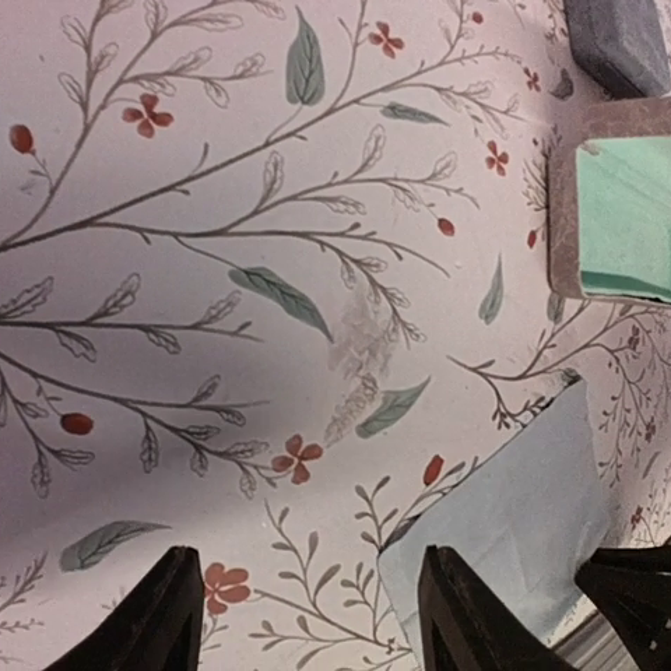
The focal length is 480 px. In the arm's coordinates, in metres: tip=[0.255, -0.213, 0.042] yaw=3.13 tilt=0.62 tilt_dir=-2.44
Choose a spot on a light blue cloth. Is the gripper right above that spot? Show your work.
Light blue cloth: pixel (527, 517)
Where the gripper would land: (246, 506)
Gap right in the image ≈ 0.130 m
Gap up in the image ≈ -0.039 m
Image right, in the arm's axes = (cos(yaw), sin(yaw)) = (cos(3.13), sin(3.13)) = (-1.000, 0.012)
Image up, in the arm's axes = (-sin(yaw), cos(yaw)) = (-0.012, -1.000)
Move = gap right × image right + gap up × image up = 0.130 × (-1.000, 0.012) + (-0.039) × (-0.012, -1.000) = (-0.130, 0.041) m
New position = tip + move = (0.255, -0.213) + (-0.130, 0.041) = (0.125, -0.172) m
Length of the move = √((-0.130)² + 0.041²) = 0.136 m
Lined up (within 0.02 m)? 0.136 ≥ 0.02, so no
